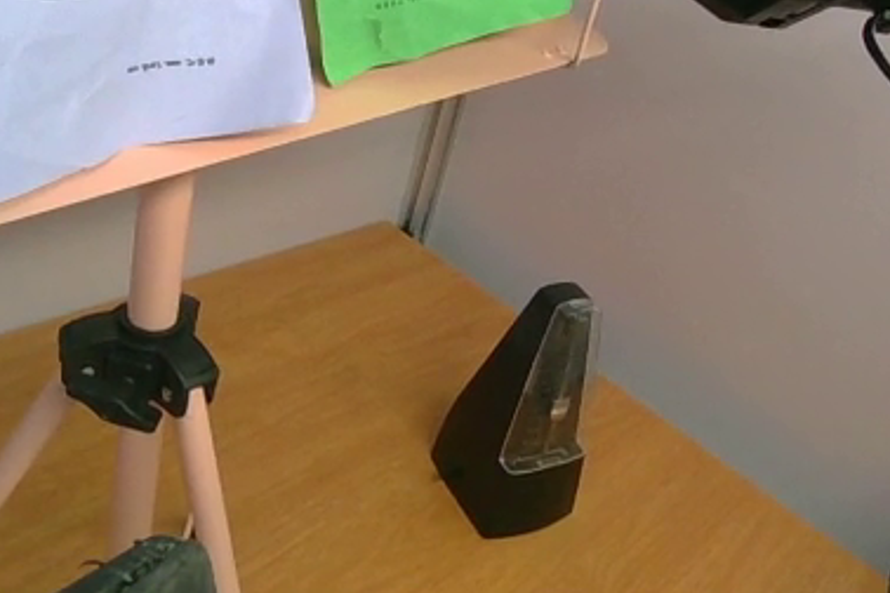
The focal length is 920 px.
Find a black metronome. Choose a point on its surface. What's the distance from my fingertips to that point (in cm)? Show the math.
Where the fingertips would meet: at (549, 587), depth: about 9.5 cm
Black metronome: at (507, 455), depth: about 70.4 cm
Forward = object depth - fingertip depth = 70.4 - 9.5 = 60.9 cm
Right of the fingertips: about -2.8 cm
Down from the fingertips: about 11.4 cm
Distance = sqrt(forward^2 + right^2 + down^2) = sqrt(60.9^2 + (-2.8)^2 + 11.4^2) = 62.0 cm
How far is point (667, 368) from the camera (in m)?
0.95
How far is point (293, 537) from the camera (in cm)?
66.7
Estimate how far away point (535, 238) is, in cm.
101.7
